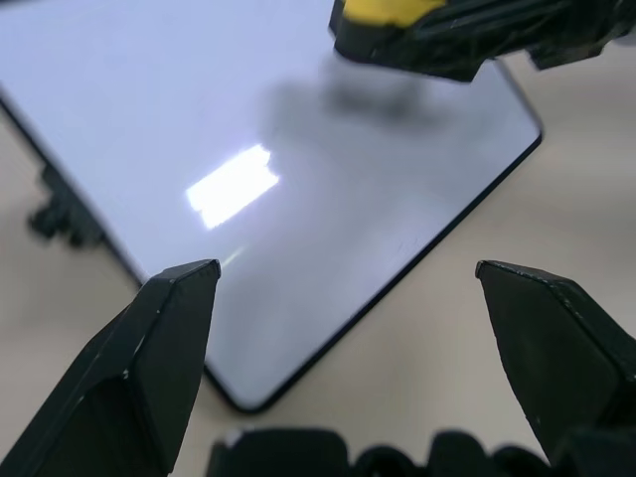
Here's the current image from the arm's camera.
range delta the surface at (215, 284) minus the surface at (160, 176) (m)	-0.067
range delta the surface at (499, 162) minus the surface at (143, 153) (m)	0.092
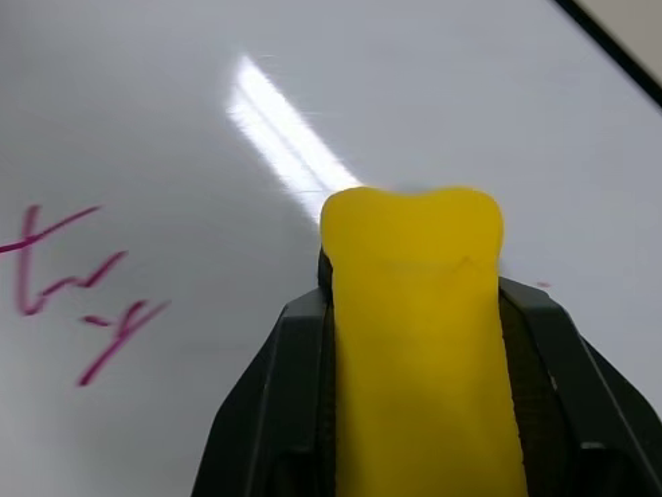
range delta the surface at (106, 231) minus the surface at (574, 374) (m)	0.060
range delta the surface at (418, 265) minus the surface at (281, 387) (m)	0.021
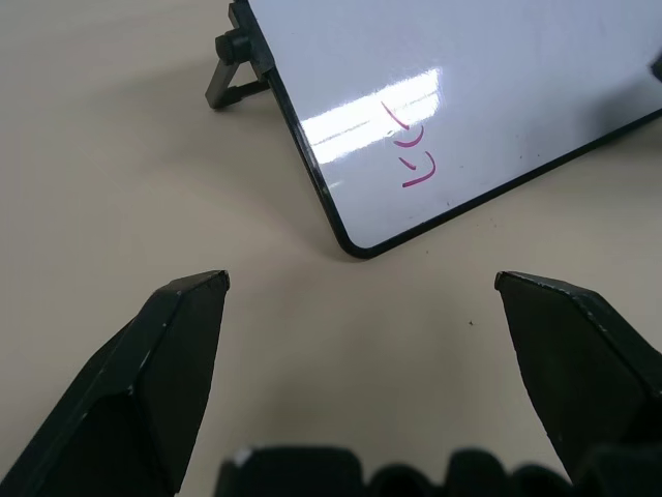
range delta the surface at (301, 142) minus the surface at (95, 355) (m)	0.099
